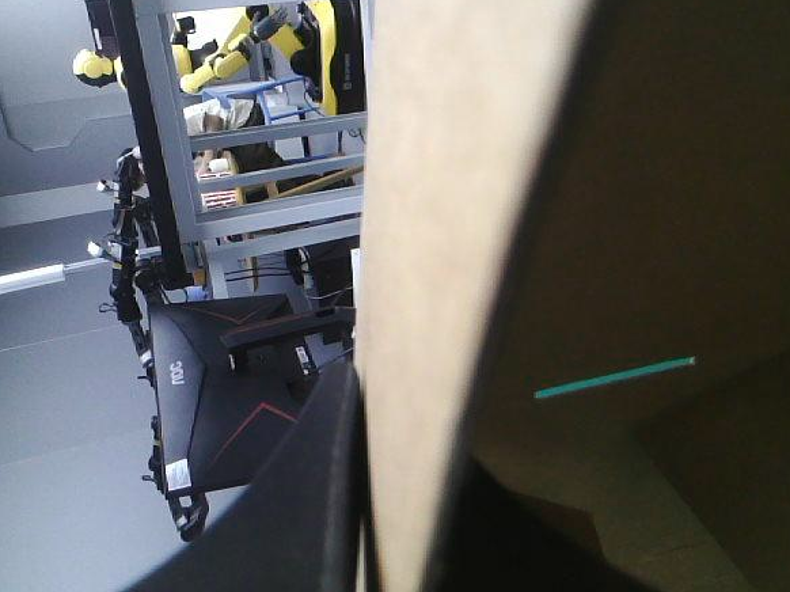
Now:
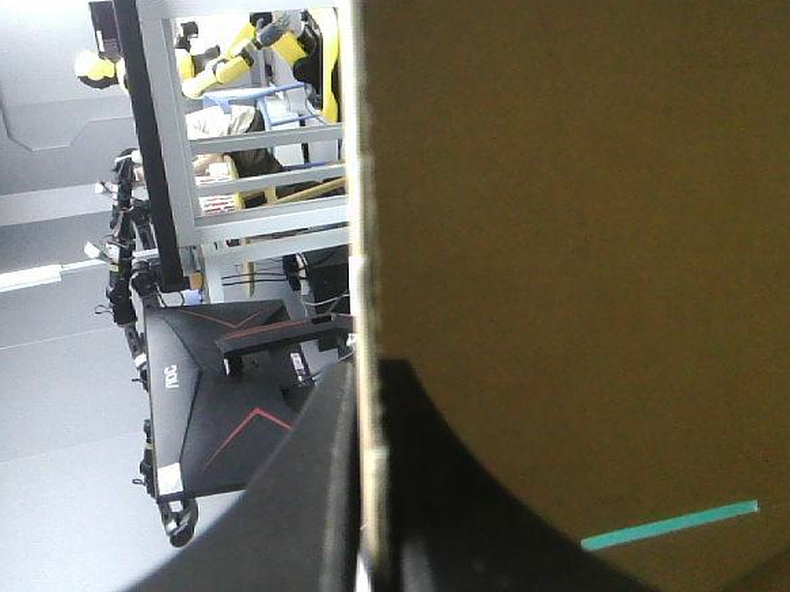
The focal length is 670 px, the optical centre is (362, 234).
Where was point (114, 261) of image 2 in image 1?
[117, 259]
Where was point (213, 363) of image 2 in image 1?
[218, 358]
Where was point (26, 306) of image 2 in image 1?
[31, 306]
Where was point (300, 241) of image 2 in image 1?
[302, 234]
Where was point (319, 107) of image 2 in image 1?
[318, 100]
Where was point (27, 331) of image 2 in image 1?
[33, 331]
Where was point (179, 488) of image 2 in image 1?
[188, 483]
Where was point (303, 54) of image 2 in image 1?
[300, 47]
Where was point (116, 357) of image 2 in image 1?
[121, 355]
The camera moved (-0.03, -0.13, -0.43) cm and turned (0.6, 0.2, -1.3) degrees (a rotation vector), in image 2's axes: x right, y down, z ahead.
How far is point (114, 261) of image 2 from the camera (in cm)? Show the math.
Match in image 1: (117, 259)
Lens distortion: small
Without the rotation = (117, 259) rotated by (-0.6, -0.2, 1.3) degrees = (114, 260)
Shift in y = 260 - 261 = -1 px, too small to triangulate
Depth ≈ 187.7 cm
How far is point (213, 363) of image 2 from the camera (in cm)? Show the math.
Match in image 1: (218, 358)
Lens distortion: small
Without the rotation = (218, 358) rotated by (-0.6, -0.2, 1.3) degrees = (212, 362)
Shift in x = 212 - 213 = -1 px, too small to triangulate
Depth ≈ 160.7 cm
